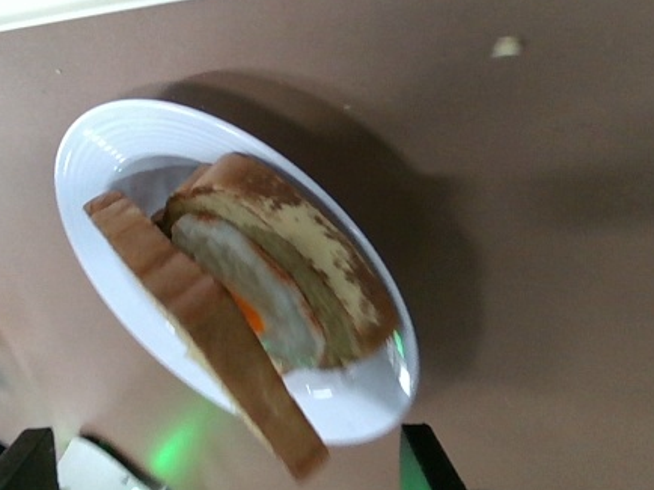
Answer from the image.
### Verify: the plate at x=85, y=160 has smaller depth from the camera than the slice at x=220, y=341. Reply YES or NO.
NO

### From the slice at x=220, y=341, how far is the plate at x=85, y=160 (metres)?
0.138 metres

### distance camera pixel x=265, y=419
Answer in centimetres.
21.9 centimetres

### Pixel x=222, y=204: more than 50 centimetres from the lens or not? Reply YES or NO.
NO

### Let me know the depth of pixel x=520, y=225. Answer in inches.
9.0 inches

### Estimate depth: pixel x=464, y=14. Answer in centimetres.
18.9 centimetres

